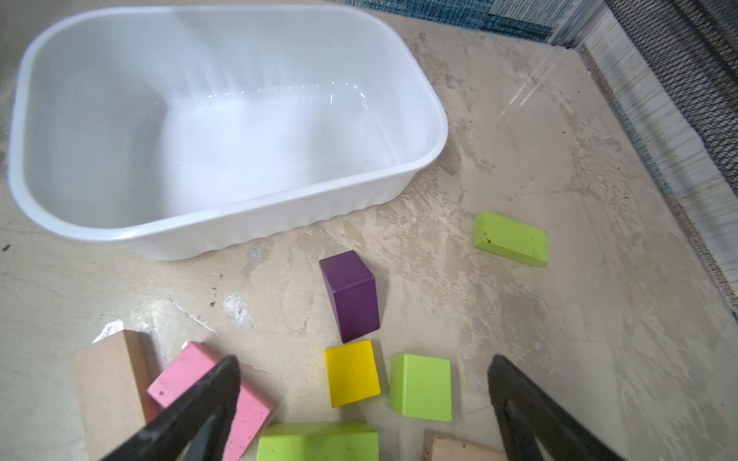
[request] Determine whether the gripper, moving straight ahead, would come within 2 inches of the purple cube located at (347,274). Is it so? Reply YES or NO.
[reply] YES
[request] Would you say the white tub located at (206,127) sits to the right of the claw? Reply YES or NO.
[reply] NO
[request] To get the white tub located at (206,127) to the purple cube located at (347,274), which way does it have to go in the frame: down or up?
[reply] down
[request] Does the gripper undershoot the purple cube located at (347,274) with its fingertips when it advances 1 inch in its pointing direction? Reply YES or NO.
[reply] YES
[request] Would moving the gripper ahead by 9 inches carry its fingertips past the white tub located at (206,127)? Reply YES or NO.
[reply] YES
